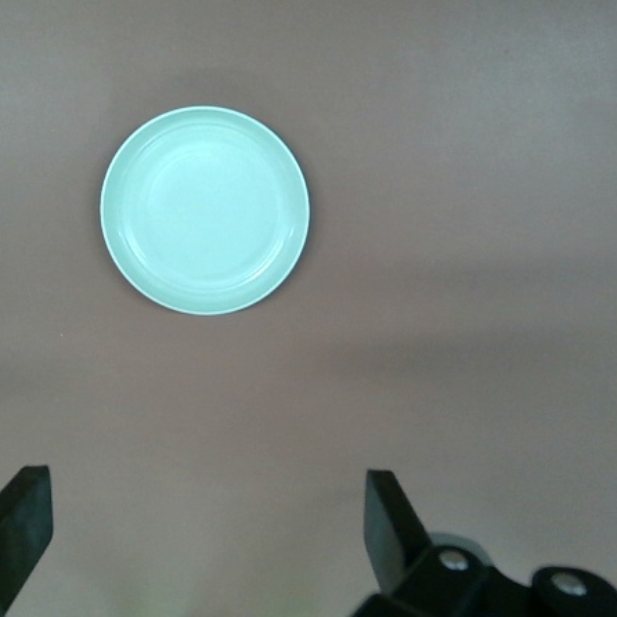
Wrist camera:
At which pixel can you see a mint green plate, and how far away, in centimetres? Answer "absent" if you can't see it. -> (x=205, y=210), 53.0 centimetres
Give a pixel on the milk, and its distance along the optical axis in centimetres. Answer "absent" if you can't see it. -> absent
